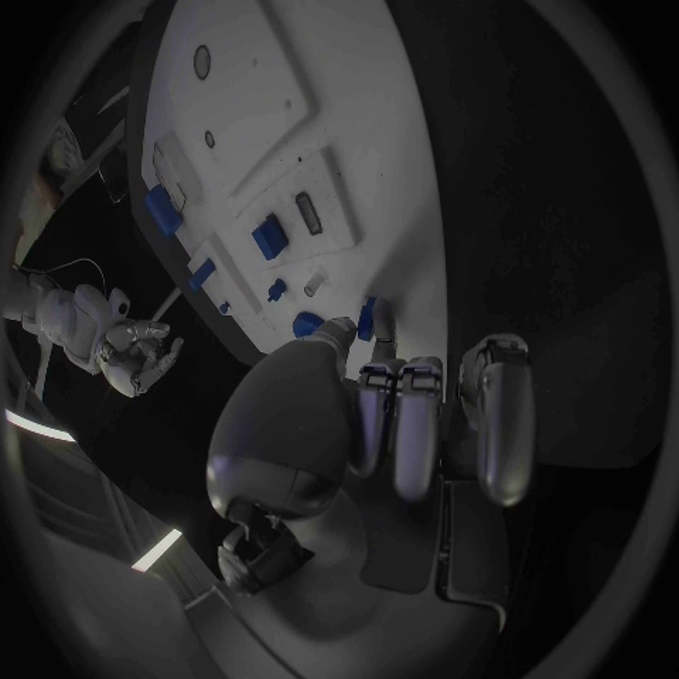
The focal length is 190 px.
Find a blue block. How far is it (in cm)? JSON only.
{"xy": [269, 234], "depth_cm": 12.4}
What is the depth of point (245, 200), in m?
0.135
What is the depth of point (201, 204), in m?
0.164
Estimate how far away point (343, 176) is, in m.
0.094
